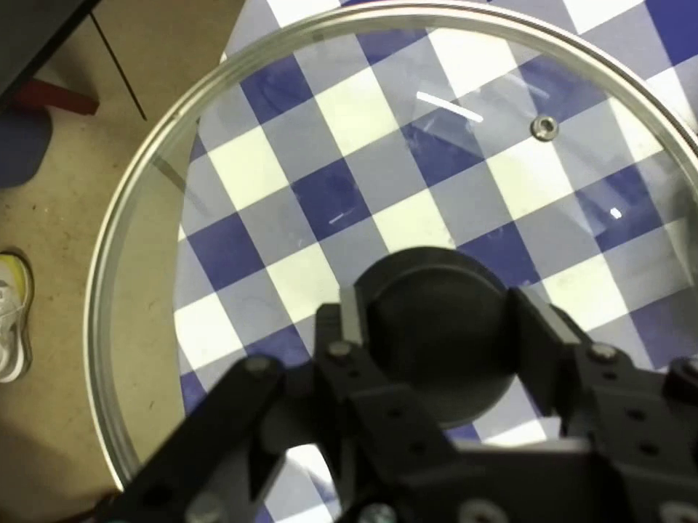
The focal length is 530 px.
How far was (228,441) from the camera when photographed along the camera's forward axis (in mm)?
93

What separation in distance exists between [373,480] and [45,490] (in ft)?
4.73

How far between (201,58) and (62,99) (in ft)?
0.88

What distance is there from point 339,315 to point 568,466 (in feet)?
0.24

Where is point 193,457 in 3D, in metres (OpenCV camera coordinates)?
(-0.026, 0.033, 0.089)

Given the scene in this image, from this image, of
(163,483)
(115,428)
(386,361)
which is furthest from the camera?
(115,428)

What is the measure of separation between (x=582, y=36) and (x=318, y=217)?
198 mm

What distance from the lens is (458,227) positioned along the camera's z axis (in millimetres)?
355

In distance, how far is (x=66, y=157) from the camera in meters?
1.09

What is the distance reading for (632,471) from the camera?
0.08 m

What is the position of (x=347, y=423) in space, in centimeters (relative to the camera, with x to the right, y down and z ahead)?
(0.0, 3.2, 10.4)

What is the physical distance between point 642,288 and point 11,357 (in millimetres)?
1240

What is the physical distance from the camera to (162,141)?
20.7 centimetres

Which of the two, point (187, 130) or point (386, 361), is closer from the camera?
point (386, 361)

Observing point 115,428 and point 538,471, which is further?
point 115,428

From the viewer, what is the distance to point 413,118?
0.35m

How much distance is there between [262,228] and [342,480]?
0.881 ft

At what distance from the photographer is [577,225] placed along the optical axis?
1.143 feet

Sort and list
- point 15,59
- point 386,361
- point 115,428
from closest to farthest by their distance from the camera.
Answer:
1. point 386,361
2. point 115,428
3. point 15,59

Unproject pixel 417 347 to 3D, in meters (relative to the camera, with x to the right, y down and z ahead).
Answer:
(0.020, 0.025, 0.154)

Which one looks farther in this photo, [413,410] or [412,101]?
[412,101]

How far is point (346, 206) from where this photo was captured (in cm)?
35.8

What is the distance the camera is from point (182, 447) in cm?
9.1
